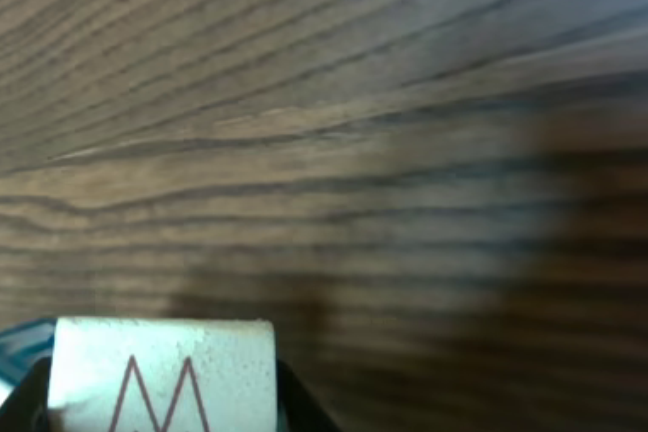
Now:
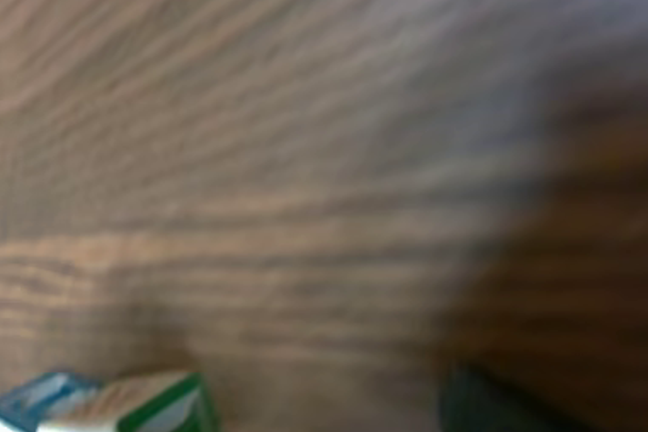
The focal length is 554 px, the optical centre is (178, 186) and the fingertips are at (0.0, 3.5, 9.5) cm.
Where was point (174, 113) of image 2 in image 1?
[197, 20]
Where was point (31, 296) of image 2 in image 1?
[17, 239]
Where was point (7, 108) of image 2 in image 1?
[8, 29]
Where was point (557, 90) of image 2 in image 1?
out of view
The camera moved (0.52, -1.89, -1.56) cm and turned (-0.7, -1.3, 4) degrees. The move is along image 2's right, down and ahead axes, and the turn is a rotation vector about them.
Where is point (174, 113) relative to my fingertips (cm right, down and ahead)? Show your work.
Same point in image 1: (197, 20)
Lens distortion: small
Without the rotation = (197, 20) rotated by (0.7, 1.3, -4) degrees = (198, 11)
Disparity in y = 11 − 113 = -102 px
Pixels from centre = 11 − 186 = -175 px
Depth = (focal length × move down − pixels from centre × move ahead) ÷ disparity = (554 × (-1.89) − (-175) × (-1.56)) ÷ (-102) = (-1047.06 − 273) ÷ (-102) = -1320.06 ÷ (-102) = 12.9 cm
Right of the camera = (x − centre x) × depth ÷ focal length = (174 − 178) × 12.9 ÷ 554 = -0.1 cm
Down from the camera = (y − centre y) × depth ÷ focal length = (113 − 186) × 12.9 ÷ 554 = -1.7 cm
From the fingertips = (right, down, depth) − fingertips = (-0.1, -1.7, 12.9) − (0.0, 3.5, 9.5) = (-0.1, -5.2, 3.4) cm
Between the fingers? no
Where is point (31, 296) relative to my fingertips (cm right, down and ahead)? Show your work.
Same point in image 1: (17, 239)
Lens distortion: small
Without the rotation = (17, 239) rotated by (0.7, 1.3, -4) degrees = (35, 242)
Disparity in y = 242 − 296 = -54 px
Pixels from centre = 242 − 186 = 56 px
Depth = (focal length × move down − pixels from centre × move ahead) ÷ disparity = (554 × (-1.89) − 56 × (-1.56)) ÷ (-54) = (-1047.06 − (-87.36)) ÷ (-54) = -959.7 ÷ (-54) = 17.8 cm
Right of the camera = (x − centre x) × depth ÷ focal length = (31 − 178) × 17.8 ÷ 554 = -4.7 cm
Down from the camera = (y − centre y) × depth ÷ focal length = (296 − 186) × 17.8 ÷ 554 = 3.5 cm
From the fingertips = (right, down, depth) − fingertips = (-4.7, 3.5, 17.8) − (0.0, 3.5, 9.5) = (-4.7, 0.0, 8.3) cm
Between the fingers? no
